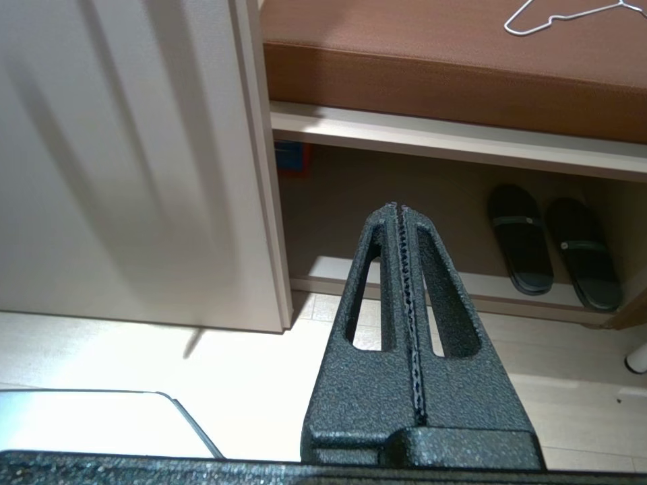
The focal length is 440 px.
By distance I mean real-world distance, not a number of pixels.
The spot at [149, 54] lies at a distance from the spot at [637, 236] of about 85.4 centimetres.
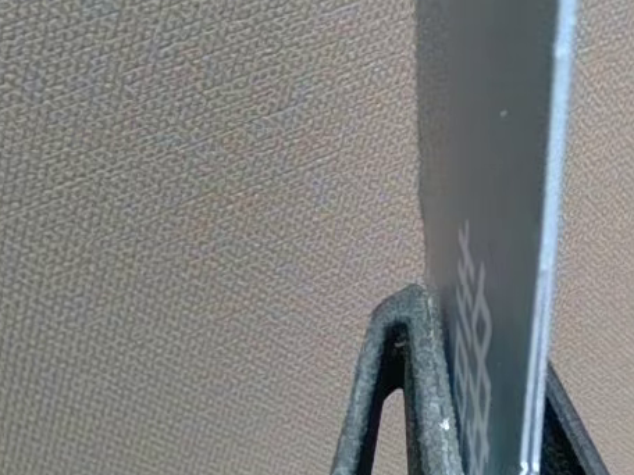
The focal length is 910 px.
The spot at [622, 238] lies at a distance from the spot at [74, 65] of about 14.1 centimetres.
